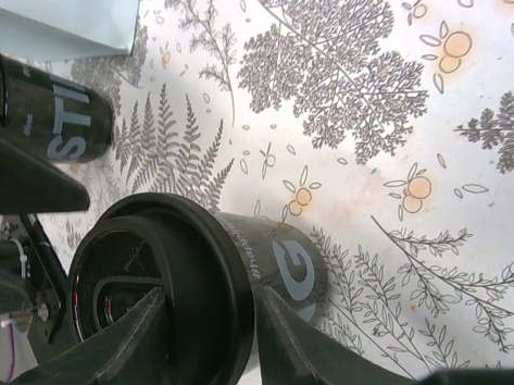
how much left or right till im lined up with the cup @ (154, 240) Answer: 20 mm to the left
So is the paper bag @ (34, 17) left of the fingers, or right of them? Answer: left
how far forward along the tool axis is the cup @ (154, 240) relative to the finger tips Answer: about 13 mm
how far in front of the tool tip is the paper bag @ (34, 17), along the approach Answer: about 226 mm
